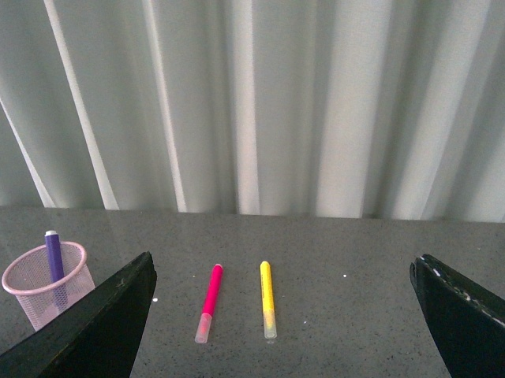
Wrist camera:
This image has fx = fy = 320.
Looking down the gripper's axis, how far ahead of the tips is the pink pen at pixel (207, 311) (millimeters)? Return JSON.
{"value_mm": 214}

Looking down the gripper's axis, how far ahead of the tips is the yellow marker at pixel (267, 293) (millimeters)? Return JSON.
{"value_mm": 245}

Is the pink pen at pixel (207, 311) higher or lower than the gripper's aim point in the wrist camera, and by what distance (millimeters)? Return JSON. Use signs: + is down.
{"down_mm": 286}

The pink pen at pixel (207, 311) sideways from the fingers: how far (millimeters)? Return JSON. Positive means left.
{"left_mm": 70}

